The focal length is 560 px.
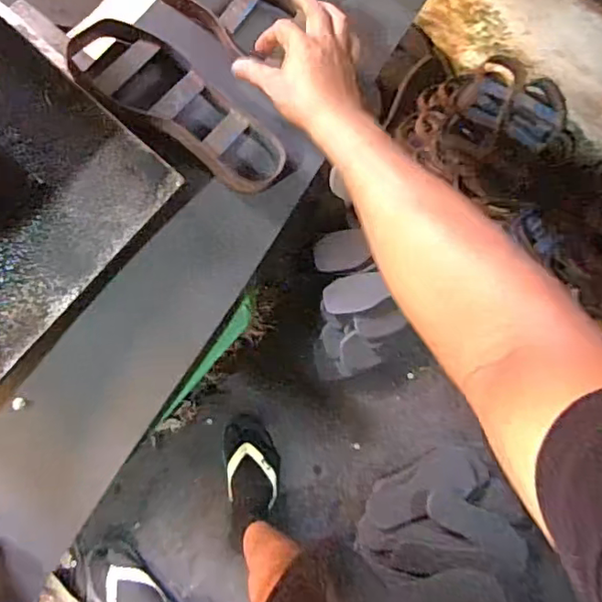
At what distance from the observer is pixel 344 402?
1310mm

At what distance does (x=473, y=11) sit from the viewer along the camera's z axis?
101.2 centimetres

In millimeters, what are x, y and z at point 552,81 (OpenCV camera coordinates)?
(445, -406, 1059)

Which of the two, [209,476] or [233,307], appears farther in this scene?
[209,476]

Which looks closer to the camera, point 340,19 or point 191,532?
point 340,19

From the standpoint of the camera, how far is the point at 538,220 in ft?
3.767

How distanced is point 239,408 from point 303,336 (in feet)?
0.685

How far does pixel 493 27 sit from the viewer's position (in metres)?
1.021

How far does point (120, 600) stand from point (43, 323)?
3.017ft

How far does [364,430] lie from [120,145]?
96.1cm

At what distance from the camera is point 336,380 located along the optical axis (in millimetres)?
1308

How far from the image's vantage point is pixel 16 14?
53.1 cm

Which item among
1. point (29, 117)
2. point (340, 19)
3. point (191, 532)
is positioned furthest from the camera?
point (191, 532)

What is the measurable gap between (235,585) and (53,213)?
40.79 inches

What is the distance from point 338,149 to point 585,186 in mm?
764

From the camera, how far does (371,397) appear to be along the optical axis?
1299 mm

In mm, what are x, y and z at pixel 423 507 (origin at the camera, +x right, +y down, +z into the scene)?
(214, 377, 1270)

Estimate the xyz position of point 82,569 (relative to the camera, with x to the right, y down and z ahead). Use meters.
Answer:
(-0.468, 0.542, 1.239)

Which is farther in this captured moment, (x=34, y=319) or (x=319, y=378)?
(x=319, y=378)

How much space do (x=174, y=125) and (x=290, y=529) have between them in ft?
3.282

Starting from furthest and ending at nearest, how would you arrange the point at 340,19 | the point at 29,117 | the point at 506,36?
the point at 506,36
the point at 340,19
the point at 29,117

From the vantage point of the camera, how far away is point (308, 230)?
4.072 feet

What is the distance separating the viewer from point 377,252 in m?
0.467
